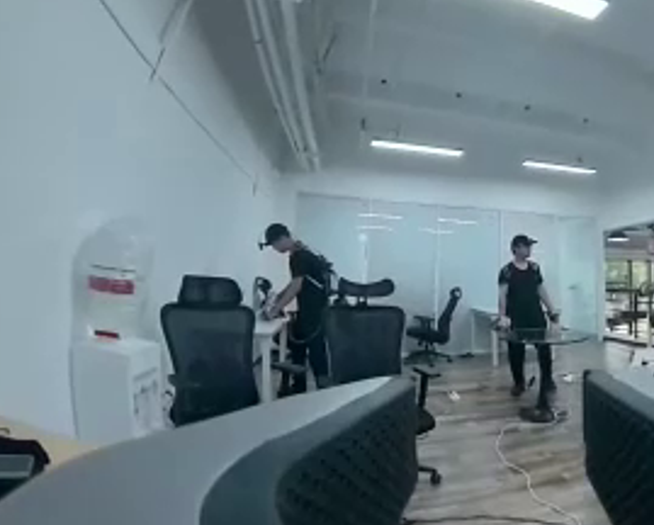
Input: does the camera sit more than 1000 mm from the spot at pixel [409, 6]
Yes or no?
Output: yes
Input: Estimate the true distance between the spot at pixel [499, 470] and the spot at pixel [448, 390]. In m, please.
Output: About 1.898 m, straight-line.
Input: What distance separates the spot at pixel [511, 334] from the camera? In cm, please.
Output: It's about 288.1 cm away.
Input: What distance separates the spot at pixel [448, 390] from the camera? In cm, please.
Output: Depth: 394.5 cm.
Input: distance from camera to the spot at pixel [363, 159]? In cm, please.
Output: 612.4 cm or so.
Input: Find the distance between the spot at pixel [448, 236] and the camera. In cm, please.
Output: About 585.9 cm from the camera.
